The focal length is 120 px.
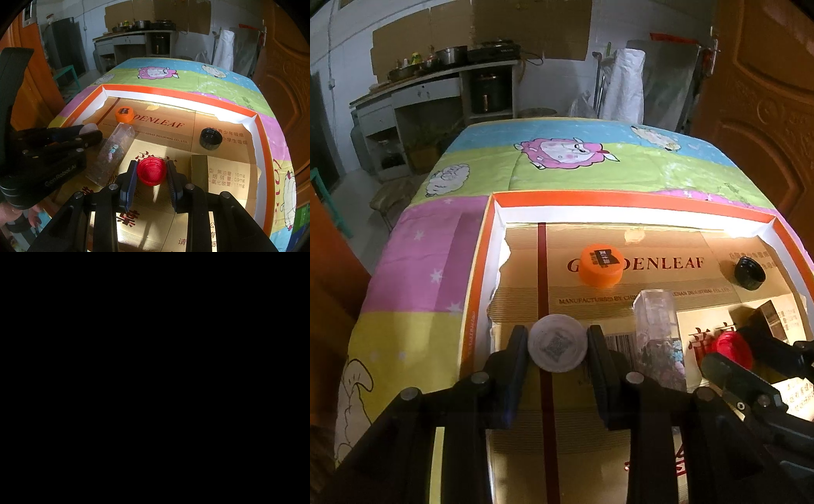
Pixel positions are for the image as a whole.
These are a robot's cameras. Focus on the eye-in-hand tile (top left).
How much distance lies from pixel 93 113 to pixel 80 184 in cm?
13.7

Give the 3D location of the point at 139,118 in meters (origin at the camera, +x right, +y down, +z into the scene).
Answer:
(-0.020, -0.023, 0.187)

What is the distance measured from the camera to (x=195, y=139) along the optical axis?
0.505 ft

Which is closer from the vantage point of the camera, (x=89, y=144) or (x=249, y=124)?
(x=89, y=144)

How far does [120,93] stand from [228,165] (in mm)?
218

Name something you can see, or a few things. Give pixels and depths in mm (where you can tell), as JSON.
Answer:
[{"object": "clear bottle", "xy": [114, 149]}, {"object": "orange-rimmed box", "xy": [180, 93], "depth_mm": 181}, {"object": "gold carton", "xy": [223, 174], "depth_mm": 117}, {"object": "black cap", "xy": [211, 139], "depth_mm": 140}, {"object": "red ribbed cap", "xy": [151, 171], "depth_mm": 116}]

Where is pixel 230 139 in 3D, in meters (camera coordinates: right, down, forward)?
(0.115, 0.010, 0.150)

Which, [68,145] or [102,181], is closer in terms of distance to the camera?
[68,145]

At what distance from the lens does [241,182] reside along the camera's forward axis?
0.11 meters

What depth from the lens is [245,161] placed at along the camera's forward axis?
123 mm

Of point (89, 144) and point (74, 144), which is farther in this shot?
point (89, 144)

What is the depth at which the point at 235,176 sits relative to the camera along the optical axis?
113 mm

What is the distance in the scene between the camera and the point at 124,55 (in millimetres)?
1544

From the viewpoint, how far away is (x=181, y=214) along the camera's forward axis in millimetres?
98

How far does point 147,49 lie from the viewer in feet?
4.32

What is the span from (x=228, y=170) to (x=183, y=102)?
0.12m

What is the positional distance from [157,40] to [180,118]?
5.209 feet

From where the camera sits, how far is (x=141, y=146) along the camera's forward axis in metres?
0.15
